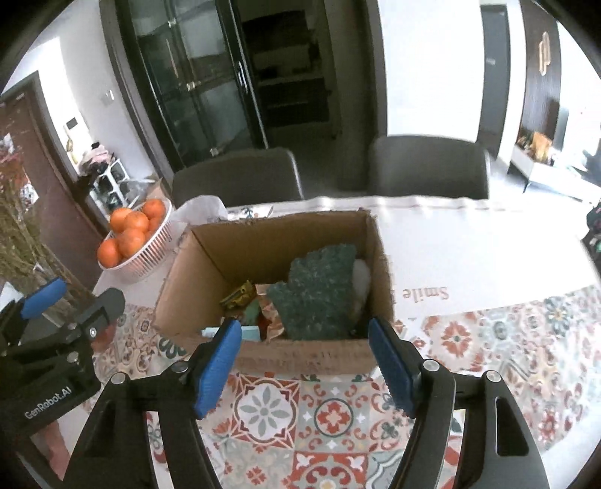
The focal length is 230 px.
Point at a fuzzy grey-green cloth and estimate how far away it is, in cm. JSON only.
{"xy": [314, 306], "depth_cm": 23.9}
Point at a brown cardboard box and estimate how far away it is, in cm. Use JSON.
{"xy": [220, 255], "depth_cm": 32.4}
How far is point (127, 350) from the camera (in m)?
0.338
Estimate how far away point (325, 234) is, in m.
0.278
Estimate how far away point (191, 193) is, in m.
0.564
